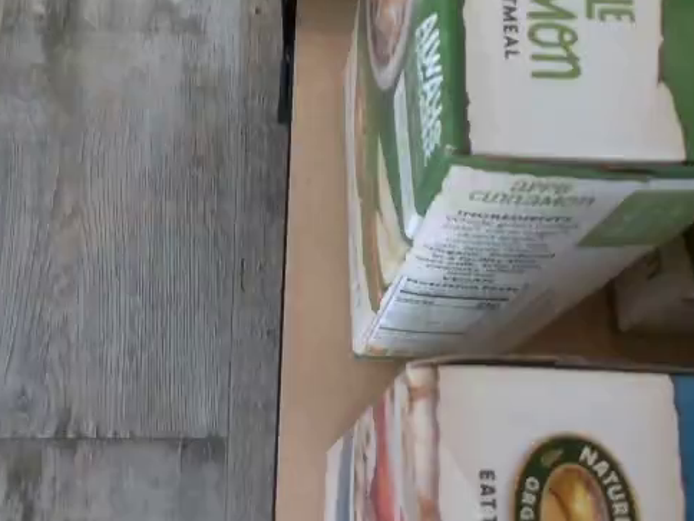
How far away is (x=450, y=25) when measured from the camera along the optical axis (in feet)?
0.557

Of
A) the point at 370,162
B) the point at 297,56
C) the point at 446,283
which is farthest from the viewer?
the point at 297,56

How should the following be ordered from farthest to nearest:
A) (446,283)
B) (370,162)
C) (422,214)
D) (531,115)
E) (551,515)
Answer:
(370,162) > (446,283) > (422,214) > (531,115) > (551,515)

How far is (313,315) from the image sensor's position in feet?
1.177

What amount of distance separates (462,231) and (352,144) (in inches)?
5.61

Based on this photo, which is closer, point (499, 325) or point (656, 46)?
point (656, 46)

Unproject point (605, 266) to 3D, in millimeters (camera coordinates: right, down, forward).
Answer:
(68, 2, 227)

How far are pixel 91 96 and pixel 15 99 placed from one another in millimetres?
40

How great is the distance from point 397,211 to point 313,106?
18.0 centimetres

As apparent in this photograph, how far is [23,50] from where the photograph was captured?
18.83 inches

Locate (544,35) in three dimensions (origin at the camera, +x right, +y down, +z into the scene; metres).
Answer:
(0.038, -0.043, 0.171)

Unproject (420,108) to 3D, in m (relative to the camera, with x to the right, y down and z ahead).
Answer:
(0.015, -0.032, 0.183)

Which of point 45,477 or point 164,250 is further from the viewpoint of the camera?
point 164,250

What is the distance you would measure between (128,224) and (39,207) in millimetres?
47

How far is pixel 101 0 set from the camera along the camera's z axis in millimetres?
489

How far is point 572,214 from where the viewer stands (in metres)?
0.185

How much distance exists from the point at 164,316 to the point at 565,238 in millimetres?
276

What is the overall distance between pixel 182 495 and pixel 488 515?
0.294 meters

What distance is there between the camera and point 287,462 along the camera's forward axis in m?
0.342

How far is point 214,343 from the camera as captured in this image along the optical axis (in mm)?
431

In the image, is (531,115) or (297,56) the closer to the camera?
(531,115)

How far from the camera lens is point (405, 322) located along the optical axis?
288mm

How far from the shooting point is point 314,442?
0.344 metres
